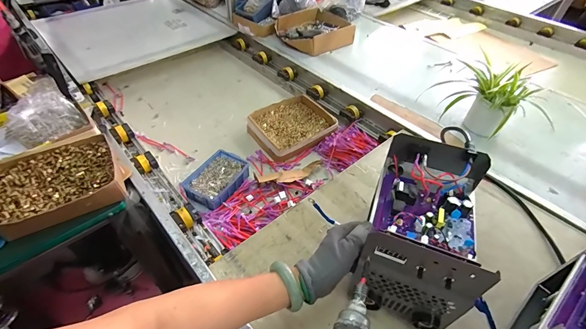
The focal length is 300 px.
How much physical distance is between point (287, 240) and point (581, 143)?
84.1 centimetres

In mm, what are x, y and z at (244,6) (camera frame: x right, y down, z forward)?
(-191, -626, 1211)

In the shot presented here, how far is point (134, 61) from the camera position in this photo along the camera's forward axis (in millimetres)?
1046

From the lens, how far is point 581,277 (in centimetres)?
39.6

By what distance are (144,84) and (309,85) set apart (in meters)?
0.61

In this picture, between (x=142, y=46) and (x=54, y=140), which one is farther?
(x=142, y=46)

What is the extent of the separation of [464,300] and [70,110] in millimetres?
892

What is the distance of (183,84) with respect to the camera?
3.683 feet

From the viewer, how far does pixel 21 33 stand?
0.88 m

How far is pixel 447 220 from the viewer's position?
443 millimetres

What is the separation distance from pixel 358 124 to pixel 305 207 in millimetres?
372

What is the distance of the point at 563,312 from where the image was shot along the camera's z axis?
0.37 m

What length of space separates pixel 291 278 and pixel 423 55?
98.2 centimetres

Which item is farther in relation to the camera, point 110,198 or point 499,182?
point 499,182

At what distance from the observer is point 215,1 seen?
1417mm

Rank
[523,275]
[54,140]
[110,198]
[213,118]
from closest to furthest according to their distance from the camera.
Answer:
[523,275]
[110,198]
[54,140]
[213,118]

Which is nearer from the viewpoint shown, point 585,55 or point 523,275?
point 523,275

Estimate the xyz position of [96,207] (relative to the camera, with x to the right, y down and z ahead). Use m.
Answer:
(-0.391, 0.085, 0.606)

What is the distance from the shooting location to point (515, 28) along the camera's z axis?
1421 mm

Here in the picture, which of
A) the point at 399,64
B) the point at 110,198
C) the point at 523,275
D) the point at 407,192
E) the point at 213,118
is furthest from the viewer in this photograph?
the point at 399,64

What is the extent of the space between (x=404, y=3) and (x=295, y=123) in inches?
42.42

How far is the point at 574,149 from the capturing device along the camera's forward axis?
80.0cm

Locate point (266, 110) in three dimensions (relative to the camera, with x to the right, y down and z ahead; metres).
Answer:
(-0.081, -0.167, 0.934)
